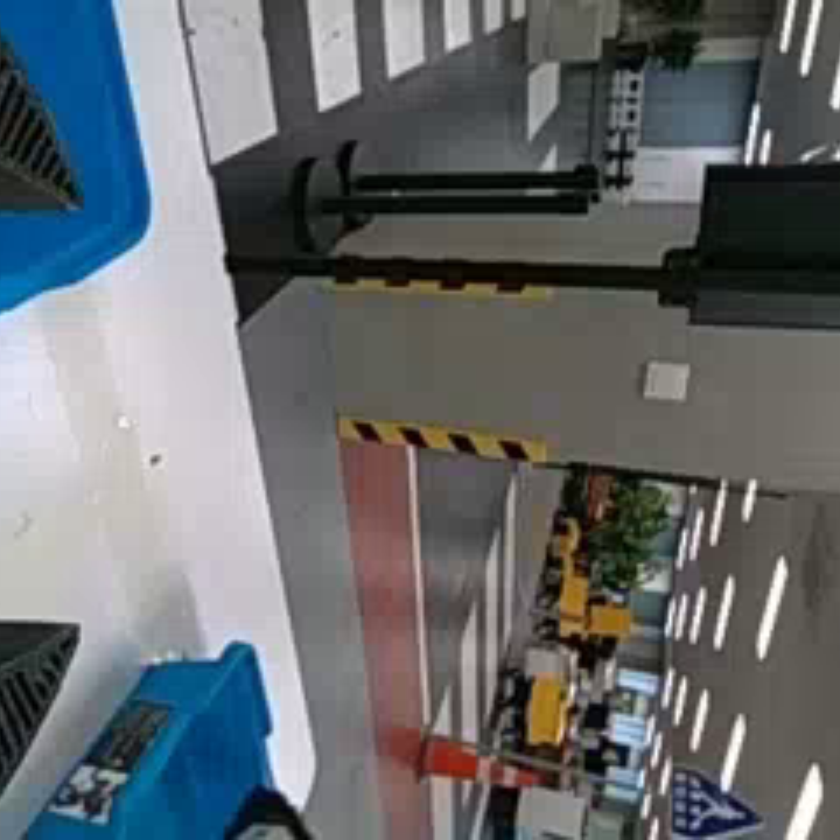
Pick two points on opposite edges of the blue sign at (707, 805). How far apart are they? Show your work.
Physical size ~ 40.6 cm
Endpoints: (673, 805), (750, 805)
Size in pixels = 750 - 673 = 77 px
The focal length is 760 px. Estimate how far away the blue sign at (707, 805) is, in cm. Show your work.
Depth = focal length * physical size / size in pixels = 760 * 40.6 / 77 = 400.7 cm
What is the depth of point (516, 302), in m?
2.442
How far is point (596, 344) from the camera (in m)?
2.407
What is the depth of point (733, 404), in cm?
234.6
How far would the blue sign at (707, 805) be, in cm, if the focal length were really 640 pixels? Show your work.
Depth = focal length * physical size / size in pixels = 640 * 40.6 / 77 = 337.5 cm
